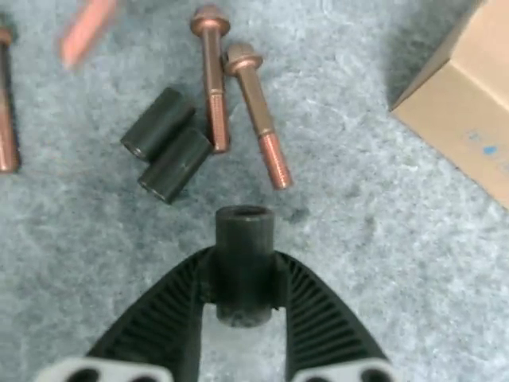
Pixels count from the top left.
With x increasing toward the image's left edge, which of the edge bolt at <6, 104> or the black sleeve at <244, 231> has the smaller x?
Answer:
the black sleeve
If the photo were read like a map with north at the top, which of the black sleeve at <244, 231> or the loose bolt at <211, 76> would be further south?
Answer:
the black sleeve
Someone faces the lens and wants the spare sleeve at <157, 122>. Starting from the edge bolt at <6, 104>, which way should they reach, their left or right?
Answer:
left
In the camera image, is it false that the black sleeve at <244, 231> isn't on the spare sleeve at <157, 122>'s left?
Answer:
no
